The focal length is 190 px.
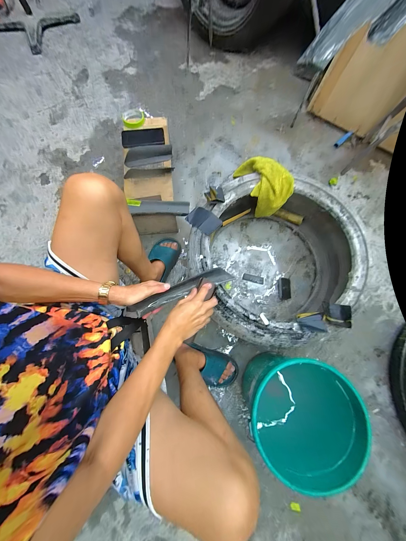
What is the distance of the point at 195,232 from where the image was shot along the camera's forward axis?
59.8cm

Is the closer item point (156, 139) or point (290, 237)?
point (156, 139)

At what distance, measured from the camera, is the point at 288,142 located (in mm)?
930

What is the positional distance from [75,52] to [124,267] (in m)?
1.349

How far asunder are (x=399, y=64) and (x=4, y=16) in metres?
2.048

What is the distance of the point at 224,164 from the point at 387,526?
4.803 feet

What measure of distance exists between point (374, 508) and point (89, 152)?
5.865 feet

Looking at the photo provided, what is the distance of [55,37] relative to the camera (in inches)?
42.63

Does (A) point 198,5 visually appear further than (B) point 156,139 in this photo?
Yes

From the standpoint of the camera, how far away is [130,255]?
0.527 m

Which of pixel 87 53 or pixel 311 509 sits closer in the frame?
pixel 311 509

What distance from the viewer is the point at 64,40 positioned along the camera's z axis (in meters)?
1.087

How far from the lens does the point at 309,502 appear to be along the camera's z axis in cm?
60.6

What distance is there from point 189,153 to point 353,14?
68.1 centimetres

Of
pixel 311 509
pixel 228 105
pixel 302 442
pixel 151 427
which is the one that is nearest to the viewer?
pixel 151 427

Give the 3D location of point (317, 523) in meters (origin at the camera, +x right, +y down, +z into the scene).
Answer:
(0.372, 0.820, 0.601)

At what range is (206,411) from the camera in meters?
0.399

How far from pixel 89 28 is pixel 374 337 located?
2.250 metres

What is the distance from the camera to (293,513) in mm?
596

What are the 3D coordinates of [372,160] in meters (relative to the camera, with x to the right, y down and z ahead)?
(0.834, -0.541, 0.909)

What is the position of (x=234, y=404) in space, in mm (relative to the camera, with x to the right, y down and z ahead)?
(112, 470, 649)

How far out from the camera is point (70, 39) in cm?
109.2

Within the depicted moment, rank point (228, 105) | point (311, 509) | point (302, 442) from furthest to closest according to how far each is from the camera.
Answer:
1. point (228, 105)
2. point (311, 509)
3. point (302, 442)
